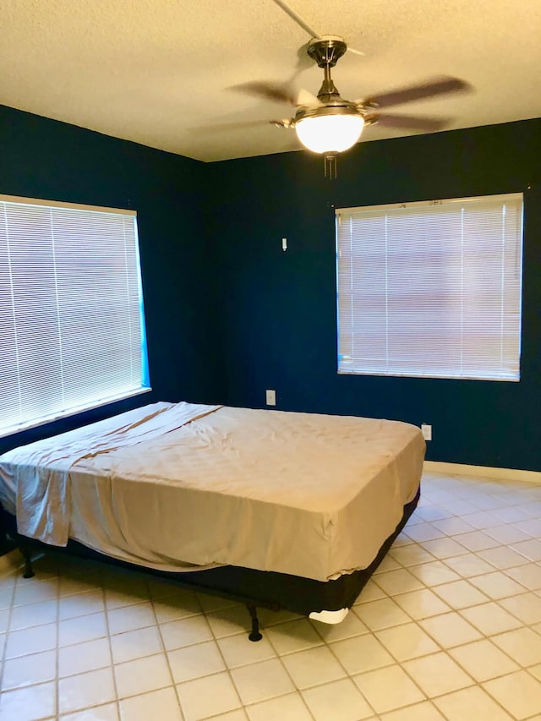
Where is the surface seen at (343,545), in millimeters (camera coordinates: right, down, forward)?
(277, 701, 2178)

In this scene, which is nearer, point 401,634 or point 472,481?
point 401,634

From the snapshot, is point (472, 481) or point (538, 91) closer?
point (538, 91)

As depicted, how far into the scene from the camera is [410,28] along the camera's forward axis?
2229 mm

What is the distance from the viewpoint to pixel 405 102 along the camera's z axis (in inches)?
125

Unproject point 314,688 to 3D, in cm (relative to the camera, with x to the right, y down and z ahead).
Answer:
(16, 120, 210)

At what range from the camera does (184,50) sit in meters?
2.36

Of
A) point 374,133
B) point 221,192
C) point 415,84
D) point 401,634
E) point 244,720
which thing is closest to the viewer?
point 244,720

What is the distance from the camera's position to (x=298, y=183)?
4.38m

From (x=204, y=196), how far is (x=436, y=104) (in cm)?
208

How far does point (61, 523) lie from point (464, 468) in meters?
2.80

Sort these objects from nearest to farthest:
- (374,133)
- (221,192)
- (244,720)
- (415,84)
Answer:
(244,720) < (415,84) < (374,133) < (221,192)

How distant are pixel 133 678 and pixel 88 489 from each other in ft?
2.68

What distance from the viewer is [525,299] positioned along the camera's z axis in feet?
12.6

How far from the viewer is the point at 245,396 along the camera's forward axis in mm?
4840

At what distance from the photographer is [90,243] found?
358cm

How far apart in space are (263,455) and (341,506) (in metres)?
0.68

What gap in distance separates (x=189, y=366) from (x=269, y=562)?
100 inches

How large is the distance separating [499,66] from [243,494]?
2.26 meters

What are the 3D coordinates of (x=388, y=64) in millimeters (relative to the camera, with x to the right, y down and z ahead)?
(534, -1341, 2605)

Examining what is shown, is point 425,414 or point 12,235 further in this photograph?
point 425,414

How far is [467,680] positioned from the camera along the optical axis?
6.92 feet

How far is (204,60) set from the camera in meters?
2.47
